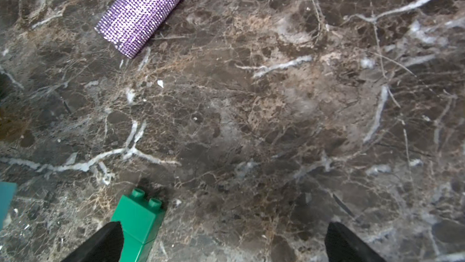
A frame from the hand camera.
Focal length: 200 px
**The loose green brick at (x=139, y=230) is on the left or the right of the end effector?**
Confirmed: left.

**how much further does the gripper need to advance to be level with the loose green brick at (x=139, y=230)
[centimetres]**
It's 3.2 centimetres.

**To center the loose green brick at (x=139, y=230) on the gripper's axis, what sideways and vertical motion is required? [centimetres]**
Move the gripper 5.9 centimetres left and 4.4 centimetres down.

